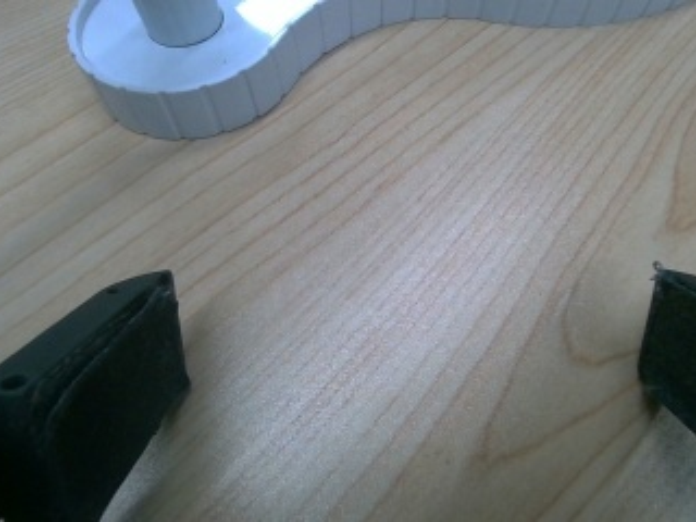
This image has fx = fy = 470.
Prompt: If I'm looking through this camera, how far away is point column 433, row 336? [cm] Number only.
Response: 9.7

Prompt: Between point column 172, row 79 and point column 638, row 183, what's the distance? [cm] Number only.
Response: 11.6

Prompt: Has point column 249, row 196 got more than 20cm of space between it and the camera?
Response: no

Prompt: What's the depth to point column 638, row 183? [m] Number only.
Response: 0.113

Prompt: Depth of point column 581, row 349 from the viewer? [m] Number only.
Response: 0.095

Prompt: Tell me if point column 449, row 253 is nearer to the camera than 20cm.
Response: yes

